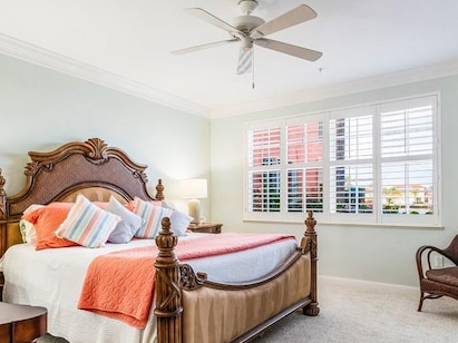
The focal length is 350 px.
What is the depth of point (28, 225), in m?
3.158
